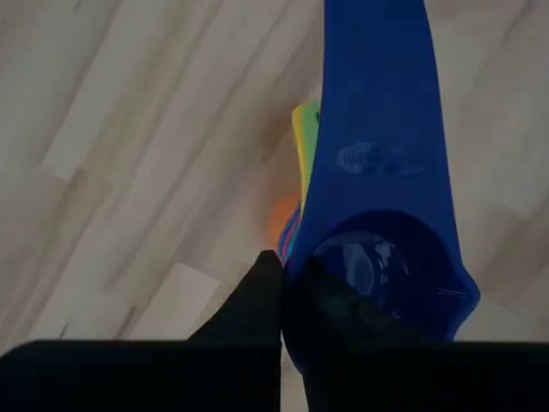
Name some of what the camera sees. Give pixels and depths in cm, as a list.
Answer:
- blue cup (380, 172): 10.0 cm
- handle (375, 92): 10.0 cm

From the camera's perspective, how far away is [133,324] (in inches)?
11.71

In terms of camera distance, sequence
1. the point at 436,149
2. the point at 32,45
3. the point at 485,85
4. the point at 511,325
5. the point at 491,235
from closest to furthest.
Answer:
the point at 436,149 → the point at 32,45 → the point at 485,85 → the point at 491,235 → the point at 511,325

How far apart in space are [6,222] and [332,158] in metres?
0.26

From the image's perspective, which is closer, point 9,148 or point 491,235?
point 9,148

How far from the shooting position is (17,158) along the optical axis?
24.8 cm

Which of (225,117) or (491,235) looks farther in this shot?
(491,235)

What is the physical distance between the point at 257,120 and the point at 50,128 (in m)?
0.15

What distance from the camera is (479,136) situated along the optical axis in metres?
0.32

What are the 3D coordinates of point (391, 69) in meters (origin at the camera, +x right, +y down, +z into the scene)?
(0.031, -0.037, 0.101)

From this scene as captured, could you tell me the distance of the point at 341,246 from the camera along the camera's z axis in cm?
11.4

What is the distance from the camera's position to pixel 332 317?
6.8 centimetres

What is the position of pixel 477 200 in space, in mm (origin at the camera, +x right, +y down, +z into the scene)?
(183, -5, 341)

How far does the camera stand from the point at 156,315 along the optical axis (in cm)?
30.0

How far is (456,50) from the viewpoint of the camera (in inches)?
11.81

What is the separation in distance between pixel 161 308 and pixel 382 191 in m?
0.25

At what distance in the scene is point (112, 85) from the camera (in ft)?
0.82

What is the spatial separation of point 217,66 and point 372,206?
7.93 inches
